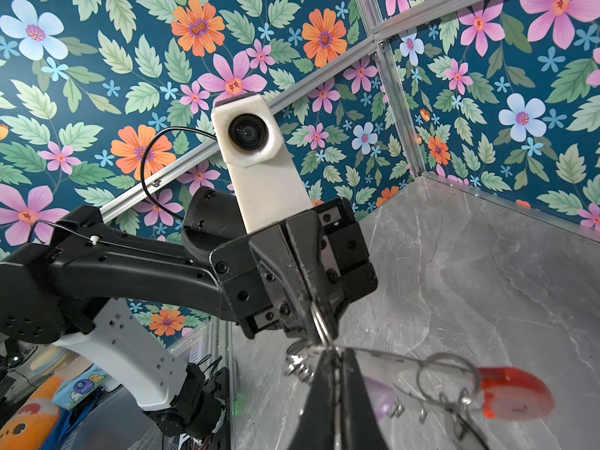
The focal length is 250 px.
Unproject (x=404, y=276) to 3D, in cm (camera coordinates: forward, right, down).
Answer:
(53.1, 23.2, 10.6)

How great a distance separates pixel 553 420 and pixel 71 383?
1.042m

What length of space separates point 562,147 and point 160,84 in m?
0.798

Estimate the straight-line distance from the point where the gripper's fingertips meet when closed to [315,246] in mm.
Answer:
54

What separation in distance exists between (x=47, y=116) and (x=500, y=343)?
91.0cm

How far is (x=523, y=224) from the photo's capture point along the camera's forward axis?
1.485ft

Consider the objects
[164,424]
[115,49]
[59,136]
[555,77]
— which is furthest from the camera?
[59,136]

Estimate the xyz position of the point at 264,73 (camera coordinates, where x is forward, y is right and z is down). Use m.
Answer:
(0.625, -0.081, -0.347)

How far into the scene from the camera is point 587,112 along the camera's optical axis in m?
0.314

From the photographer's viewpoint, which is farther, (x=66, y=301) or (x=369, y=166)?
(x=369, y=166)

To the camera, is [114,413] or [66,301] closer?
[66,301]

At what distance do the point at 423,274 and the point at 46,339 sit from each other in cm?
57.5

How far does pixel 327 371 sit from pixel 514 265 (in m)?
0.507

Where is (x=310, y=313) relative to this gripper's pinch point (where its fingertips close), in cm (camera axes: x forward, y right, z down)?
(0.5, -0.8, -1.5)

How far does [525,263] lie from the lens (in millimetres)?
402

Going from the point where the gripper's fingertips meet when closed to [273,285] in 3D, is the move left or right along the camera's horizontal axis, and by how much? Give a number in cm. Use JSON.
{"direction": "left", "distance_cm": 2.8}

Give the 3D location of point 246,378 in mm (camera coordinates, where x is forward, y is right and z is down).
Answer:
(586, -112, 314)

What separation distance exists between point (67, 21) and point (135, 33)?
0.340 ft

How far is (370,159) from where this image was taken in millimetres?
777

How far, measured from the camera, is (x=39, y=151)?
1.957 ft

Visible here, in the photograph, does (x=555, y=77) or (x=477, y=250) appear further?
(x=477, y=250)

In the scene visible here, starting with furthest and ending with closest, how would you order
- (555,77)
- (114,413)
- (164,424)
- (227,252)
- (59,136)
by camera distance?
(114,413)
(59,136)
(164,424)
(555,77)
(227,252)

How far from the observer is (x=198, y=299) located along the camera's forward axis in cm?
27.2

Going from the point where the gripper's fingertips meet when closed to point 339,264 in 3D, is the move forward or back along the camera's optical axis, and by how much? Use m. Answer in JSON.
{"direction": "forward", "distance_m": 0.087}

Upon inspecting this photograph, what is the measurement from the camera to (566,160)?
0.374 metres

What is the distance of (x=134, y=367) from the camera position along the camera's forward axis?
1.337 ft

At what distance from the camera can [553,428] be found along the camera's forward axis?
0.866 ft
